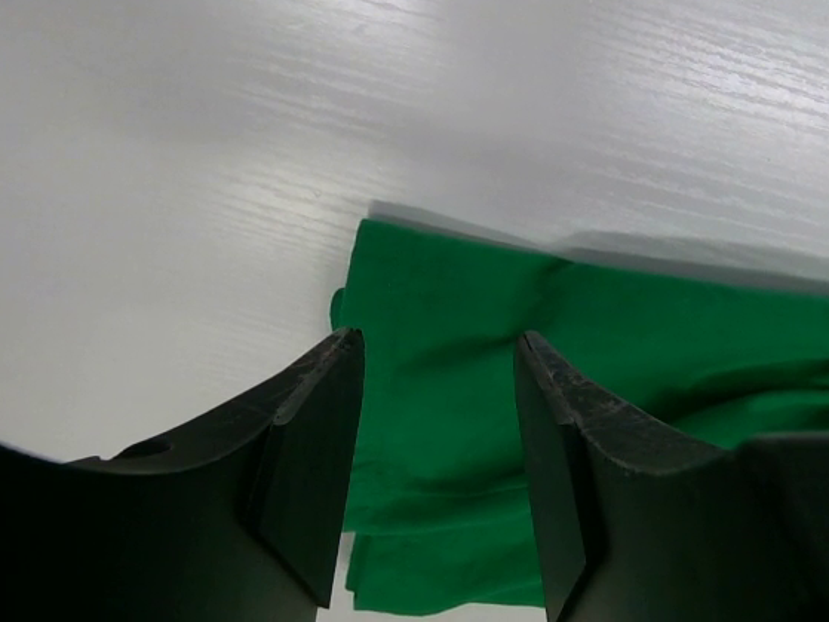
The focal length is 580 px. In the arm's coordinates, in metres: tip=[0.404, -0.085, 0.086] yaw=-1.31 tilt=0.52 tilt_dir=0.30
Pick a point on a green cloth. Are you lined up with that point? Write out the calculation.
Green cloth: at (728, 362)
Going straight down, the gripper lands at: (448, 253)
Offset right in the picture ≈ 0.107 m
Offset up in the picture ≈ -0.042 m
Picture right, in the arm's axes = (cos(yaw), sin(yaw)) = (cos(-1.31), sin(-1.31)) = (0.258, -0.966)
Picture up, in the arm's axes = (-sin(yaw), cos(yaw)) = (0.966, 0.258)
Move = offset right × picture right + offset up × picture up = 0.107 × (0.258, -0.966) + (-0.042) × (0.966, 0.258) = (-0.013, -0.114) m
Goal = tip + move = (0.404, -0.085) + (-0.013, -0.114) = (0.391, -0.199) m
Distance to move = √((-0.013)² + (-0.114)²) = 0.115 m
Lined up (within 0.02 m)? 0.115 ≥ 0.02, so no
